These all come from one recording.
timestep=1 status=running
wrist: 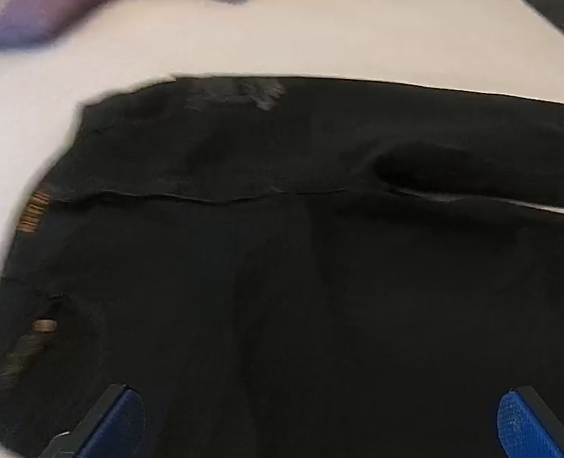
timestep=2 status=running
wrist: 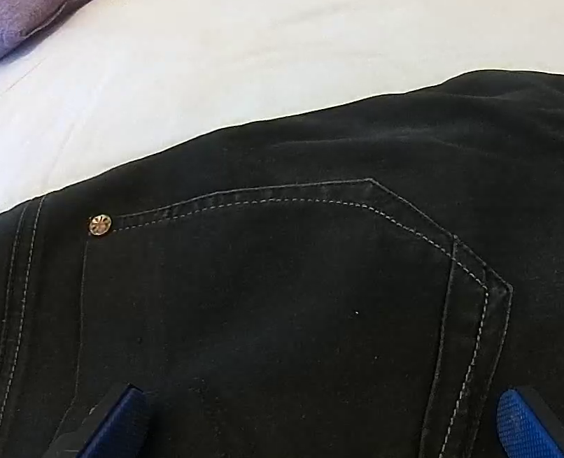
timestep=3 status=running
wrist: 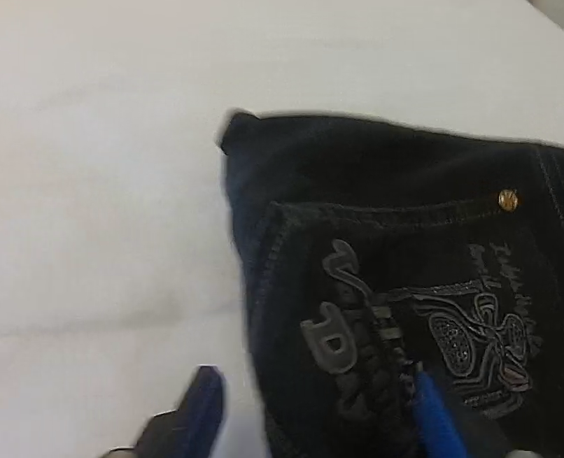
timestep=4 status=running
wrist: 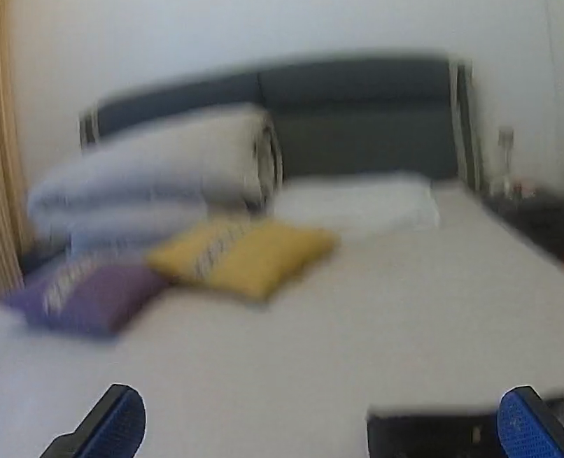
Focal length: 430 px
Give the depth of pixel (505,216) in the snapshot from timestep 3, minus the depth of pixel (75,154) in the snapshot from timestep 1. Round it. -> -0.23m
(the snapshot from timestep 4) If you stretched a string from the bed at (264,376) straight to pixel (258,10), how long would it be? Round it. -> approximately 1.90m
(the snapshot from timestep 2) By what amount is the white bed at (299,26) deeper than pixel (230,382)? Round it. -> approximately 0.27m
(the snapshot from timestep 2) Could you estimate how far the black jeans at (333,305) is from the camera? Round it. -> approximately 0.14m
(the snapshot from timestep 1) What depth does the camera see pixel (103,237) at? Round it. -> approximately 0.35m
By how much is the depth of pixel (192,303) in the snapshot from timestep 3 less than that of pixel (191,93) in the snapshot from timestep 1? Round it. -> 0.29m
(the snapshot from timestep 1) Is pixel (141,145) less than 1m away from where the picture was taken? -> yes
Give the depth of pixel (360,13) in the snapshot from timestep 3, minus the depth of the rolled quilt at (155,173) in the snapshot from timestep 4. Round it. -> -1.14m
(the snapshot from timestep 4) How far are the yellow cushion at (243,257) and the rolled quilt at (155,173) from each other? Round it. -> approximately 0.64m
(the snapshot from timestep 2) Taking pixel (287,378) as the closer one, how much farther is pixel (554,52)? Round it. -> approximately 0.19m
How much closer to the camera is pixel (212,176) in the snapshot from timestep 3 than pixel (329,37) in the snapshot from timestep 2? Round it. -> 0.15m
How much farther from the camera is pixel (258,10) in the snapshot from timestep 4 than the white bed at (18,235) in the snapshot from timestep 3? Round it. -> 1.83m
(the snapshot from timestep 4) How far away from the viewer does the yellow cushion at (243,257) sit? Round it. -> approximately 1.09m
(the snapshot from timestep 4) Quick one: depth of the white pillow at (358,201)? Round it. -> approximately 1.69m
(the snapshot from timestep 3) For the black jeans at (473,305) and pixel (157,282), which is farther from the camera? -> pixel (157,282)
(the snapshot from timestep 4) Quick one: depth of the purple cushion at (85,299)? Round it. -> approximately 0.96m
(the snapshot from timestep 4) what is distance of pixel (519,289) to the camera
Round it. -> approximately 0.88m
